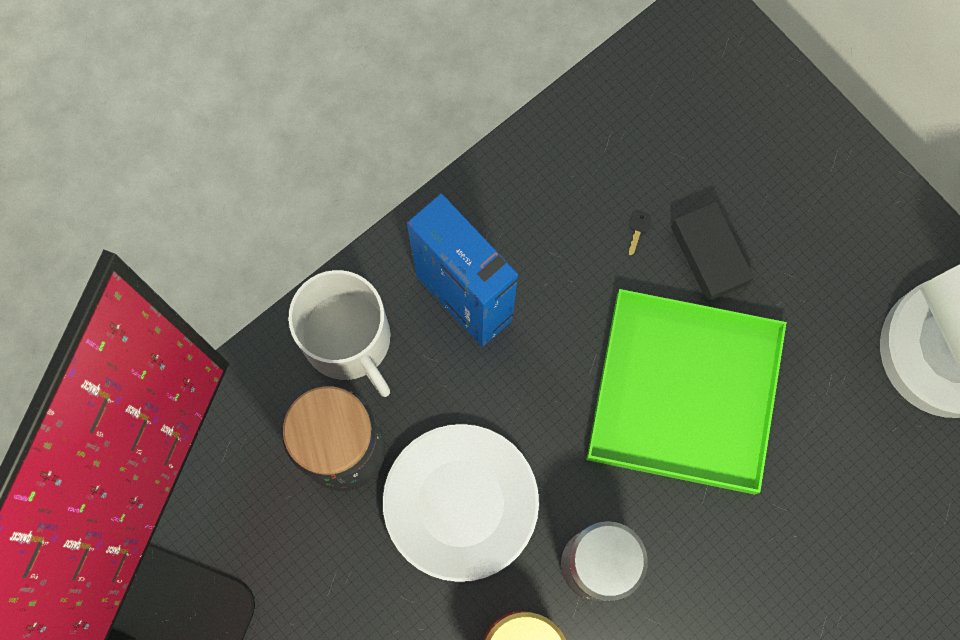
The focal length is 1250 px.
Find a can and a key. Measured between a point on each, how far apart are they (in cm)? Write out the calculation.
Can: at (604, 562), depth ≈ 105.4 cm
Key: at (638, 228), depth ≈ 124.3 cm
Difference in the image plane ≈ 30.1 cm
Depth difference = 124.3 − 105.4 = 18.9 cm
Straight-line distance = √(difference in the image plane² + depth difference²) = √(30.1² + 18.9²) = 35.5 cm
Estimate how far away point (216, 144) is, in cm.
221.9
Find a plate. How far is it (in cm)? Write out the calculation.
Pixel: (460, 502)
Edge pixels: (405, 448), (515, 557)
Apparent size = √((515 − 405)² + (557 − 448)²) = 155 px
Actual size ≈ 14.5 cm
Distance from the camera = focal length × actual size / apparent size = 1250 × 14.5 / 155 = 116.9 cm
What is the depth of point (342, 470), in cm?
105.3
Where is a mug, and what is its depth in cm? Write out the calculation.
Pixel: (341, 326)
Edge pixels: (291, 333), (389, 333)
Apparent size = 389 − 291 = 98 px
Actual size ≈ 9.4 cm
Distance from the camera = focal length × actual size / apparent size = 1250 × 9.4 / 98 = 119.9 cm
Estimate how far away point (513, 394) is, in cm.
120.8
